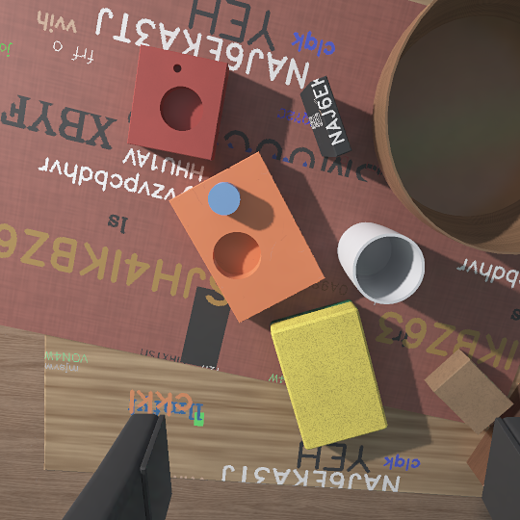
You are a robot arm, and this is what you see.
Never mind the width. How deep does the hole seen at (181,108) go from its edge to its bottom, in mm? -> 13 mm
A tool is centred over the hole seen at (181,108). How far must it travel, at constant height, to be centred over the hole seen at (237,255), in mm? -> 116 mm
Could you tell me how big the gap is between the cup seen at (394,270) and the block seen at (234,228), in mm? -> 16 mm
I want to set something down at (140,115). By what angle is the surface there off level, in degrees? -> 0°
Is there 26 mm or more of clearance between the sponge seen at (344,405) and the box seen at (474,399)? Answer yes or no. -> yes
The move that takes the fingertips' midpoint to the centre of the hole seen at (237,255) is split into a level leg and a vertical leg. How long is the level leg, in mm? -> 30 mm
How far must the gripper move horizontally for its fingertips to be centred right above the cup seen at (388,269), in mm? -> 83 mm
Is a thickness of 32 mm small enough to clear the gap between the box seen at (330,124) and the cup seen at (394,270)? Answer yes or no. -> yes
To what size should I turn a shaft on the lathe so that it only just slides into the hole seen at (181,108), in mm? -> 31 mm
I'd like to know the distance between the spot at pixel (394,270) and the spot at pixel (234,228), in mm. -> 132 mm
